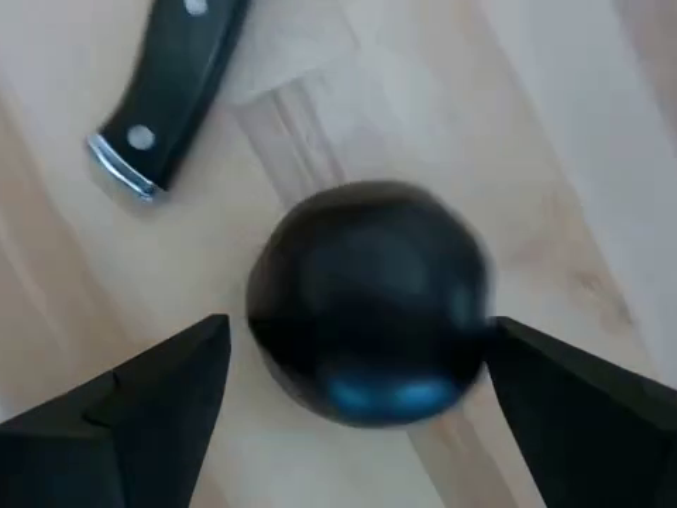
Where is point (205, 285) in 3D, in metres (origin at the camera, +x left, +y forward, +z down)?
(0.037, 0.125, 0.009)

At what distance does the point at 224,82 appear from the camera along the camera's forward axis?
127mm

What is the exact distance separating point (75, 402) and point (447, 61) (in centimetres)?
13.3

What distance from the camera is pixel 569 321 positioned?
15.1 centimetres

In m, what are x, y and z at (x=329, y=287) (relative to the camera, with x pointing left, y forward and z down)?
(0.002, 0.089, 0.006)

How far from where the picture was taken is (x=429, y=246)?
91mm

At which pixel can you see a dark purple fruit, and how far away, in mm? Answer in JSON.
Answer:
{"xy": [368, 299], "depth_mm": 87}

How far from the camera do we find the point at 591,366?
80mm

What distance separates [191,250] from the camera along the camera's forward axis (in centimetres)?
12.4

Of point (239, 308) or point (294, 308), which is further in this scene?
point (239, 308)

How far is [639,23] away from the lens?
16.0 cm

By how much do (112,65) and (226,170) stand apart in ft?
0.133

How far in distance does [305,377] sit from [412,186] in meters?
0.072

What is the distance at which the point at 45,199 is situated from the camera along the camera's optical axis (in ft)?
0.378

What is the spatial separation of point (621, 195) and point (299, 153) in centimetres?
10.9

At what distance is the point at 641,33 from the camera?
6.28 inches

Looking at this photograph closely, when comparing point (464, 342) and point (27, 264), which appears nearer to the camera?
point (464, 342)

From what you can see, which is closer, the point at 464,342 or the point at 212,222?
the point at 464,342
